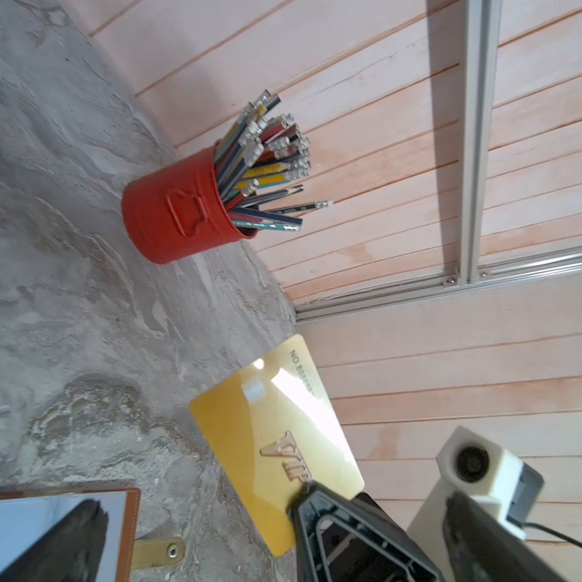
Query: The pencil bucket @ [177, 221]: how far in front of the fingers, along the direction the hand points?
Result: approximately 0.282 metres
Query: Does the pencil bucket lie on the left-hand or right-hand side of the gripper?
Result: left
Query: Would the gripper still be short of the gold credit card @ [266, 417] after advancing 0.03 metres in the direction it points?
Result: yes
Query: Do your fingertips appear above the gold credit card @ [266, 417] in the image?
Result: no
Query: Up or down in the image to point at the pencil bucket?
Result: up
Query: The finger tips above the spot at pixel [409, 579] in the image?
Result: yes
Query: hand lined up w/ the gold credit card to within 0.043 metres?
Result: yes
